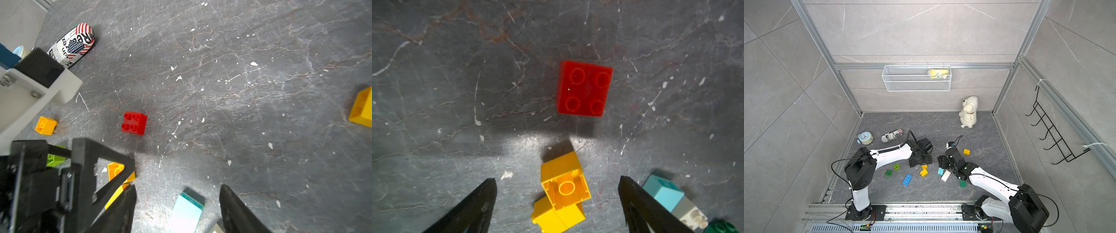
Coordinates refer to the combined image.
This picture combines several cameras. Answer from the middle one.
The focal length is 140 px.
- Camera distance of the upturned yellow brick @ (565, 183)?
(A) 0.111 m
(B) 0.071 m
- (A)
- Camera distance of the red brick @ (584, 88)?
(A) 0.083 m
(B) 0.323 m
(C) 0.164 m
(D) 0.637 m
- (A)
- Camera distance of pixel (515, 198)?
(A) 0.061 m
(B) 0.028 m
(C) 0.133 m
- (C)
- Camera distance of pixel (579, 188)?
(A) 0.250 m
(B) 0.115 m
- (B)
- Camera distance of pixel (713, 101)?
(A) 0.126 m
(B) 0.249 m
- (A)
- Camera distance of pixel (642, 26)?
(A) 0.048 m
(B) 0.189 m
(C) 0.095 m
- (C)
